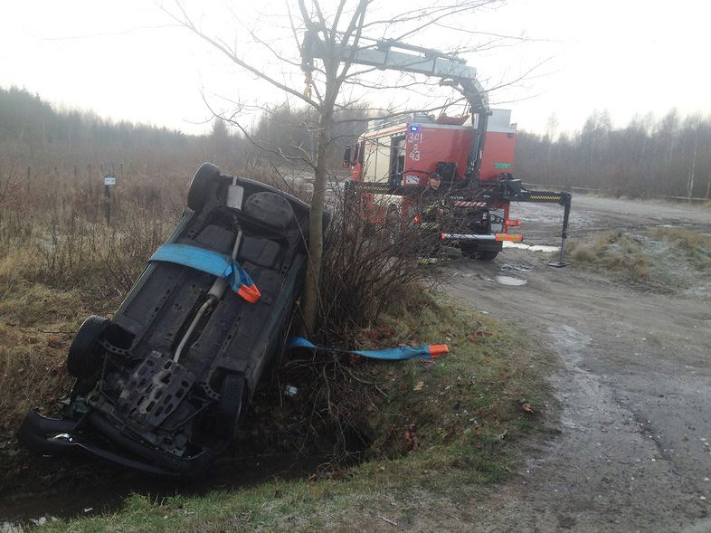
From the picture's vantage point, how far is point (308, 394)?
16.8ft

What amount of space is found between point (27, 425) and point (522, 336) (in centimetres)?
466

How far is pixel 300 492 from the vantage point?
11.7 ft

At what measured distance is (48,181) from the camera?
13.5 meters

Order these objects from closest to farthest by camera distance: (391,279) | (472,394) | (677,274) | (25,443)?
(25,443)
(472,394)
(391,279)
(677,274)

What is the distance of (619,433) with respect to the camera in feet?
13.3

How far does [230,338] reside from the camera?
172 inches

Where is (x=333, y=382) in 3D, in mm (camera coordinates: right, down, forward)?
(-200, 1045, 5102)

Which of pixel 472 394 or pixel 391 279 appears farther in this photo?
pixel 391 279

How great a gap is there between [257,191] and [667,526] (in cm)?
378

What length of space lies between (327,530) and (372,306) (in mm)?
2958

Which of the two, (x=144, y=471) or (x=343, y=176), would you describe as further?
(x=343, y=176)

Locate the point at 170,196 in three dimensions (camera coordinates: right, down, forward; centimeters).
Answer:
(-347, -131, 1060)

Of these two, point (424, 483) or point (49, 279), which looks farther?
point (49, 279)

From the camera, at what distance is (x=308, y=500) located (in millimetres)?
3381

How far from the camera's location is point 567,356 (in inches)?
218

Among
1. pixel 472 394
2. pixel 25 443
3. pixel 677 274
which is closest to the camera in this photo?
pixel 25 443

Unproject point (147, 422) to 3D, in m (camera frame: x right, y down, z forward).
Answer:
(-1.40, 1.05, 3.81)

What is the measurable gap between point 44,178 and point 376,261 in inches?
452

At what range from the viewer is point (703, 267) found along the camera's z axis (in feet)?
34.3

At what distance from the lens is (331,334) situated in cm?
546

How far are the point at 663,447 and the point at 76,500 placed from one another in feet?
13.8

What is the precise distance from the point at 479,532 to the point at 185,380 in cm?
222
